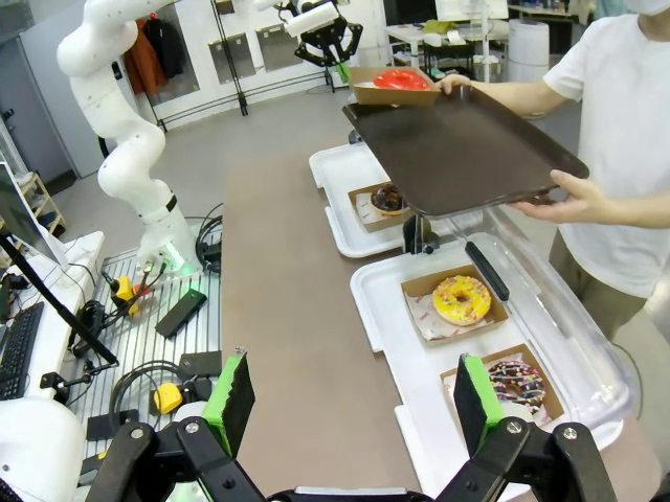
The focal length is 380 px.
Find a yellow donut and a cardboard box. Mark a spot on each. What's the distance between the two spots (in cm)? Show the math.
Yellow donut: pixel (462, 298), depth ≈ 59.9 cm
Cardboard box: pixel (369, 94), depth ≈ 57.9 cm
Difference in the image plane ≈ 36.6 cm
Depth difference = 59.9 - 57.9 = 2.0 cm
Distance = √(difference in the image plane² + depth difference²) = √(36.6² + 2.0²) = 36.7 cm
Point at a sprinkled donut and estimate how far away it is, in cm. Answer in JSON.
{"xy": [517, 381], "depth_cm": 46.2}
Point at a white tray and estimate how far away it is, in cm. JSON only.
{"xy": [431, 431], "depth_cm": 47.1}
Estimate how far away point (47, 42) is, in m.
2.615
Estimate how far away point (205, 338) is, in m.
0.854
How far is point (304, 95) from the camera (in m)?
3.877
